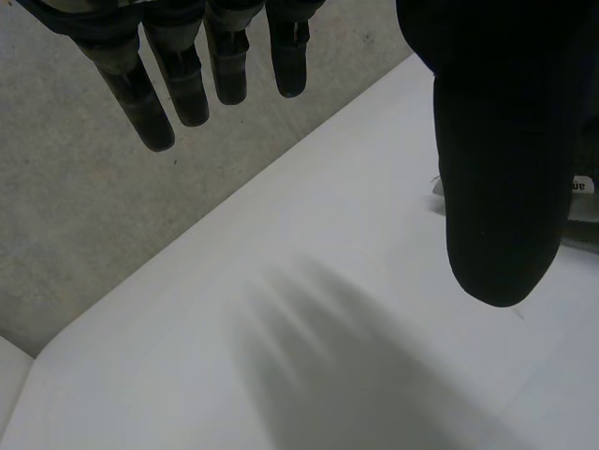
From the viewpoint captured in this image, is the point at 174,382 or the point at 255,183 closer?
the point at 174,382

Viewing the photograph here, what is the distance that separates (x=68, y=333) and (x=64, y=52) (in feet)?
1.328

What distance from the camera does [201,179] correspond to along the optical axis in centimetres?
61.8

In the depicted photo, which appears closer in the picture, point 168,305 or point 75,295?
point 168,305

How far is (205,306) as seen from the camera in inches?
14.77

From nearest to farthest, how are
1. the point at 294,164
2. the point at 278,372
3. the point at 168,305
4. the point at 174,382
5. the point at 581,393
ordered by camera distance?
1. the point at 581,393
2. the point at 278,372
3. the point at 174,382
4. the point at 168,305
5. the point at 294,164

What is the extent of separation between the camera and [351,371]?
0.702 ft

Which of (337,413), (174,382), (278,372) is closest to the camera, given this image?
(337,413)

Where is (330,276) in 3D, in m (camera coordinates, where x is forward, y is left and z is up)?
(0.296, -0.024, -0.039)

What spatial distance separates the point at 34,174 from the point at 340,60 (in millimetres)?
532

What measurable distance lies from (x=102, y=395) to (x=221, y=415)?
0.591 feet

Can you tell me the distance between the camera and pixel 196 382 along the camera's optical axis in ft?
0.946

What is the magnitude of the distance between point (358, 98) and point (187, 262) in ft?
1.391

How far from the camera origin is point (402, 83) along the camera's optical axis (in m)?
0.588

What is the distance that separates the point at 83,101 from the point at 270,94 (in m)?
0.285

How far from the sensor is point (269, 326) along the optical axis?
290 millimetres

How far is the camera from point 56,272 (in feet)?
1.836

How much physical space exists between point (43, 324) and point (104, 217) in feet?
0.630

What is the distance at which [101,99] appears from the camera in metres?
0.532

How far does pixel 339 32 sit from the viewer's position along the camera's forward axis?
0.660 m

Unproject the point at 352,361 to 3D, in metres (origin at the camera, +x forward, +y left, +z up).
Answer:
(0.219, -0.031, -0.080)

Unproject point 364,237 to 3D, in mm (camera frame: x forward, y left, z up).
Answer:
(311, -54, -8)

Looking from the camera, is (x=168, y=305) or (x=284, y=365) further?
(x=168, y=305)
